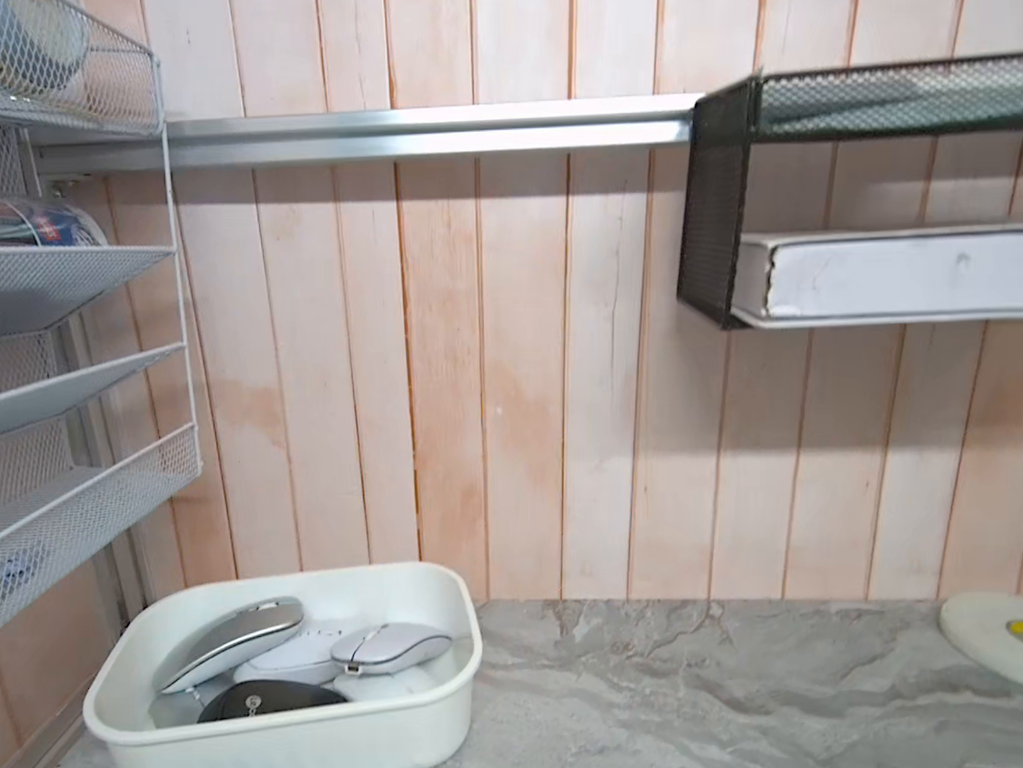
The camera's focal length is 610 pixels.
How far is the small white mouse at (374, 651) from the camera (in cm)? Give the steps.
Actual size ≈ 8.4 cm
Edge pixels: (336, 662), (446, 633)
Size in the image = sqrt((446 - 336)^2 + (662 - 633)^2) = 114 px
Distance = focal length * actual size / size in the image = 610 * 8.4 / 114 = 44.9 cm
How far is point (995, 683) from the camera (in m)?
0.431
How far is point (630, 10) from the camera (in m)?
0.436
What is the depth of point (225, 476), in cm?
58.8
